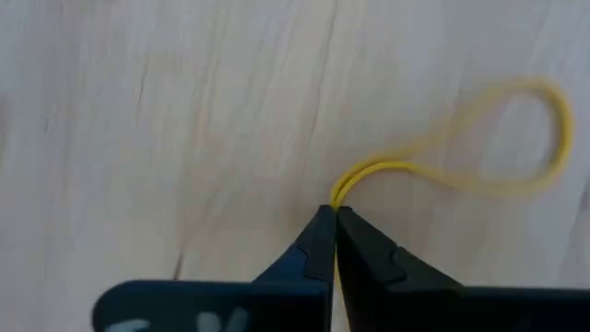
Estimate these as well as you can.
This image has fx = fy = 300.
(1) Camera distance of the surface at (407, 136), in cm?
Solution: 10.3 centimeters from the camera.
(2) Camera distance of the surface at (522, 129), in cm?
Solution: 9.9 centimeters from the camera.
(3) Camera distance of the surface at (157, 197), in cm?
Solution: 11.6 centimeters from the camera.
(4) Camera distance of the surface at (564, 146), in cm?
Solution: 9.8 centimeters from the camera.
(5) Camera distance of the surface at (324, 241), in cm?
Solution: 7.6 centimeters from the camera.
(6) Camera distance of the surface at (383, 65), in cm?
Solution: 10.2 centimeters from the camera.
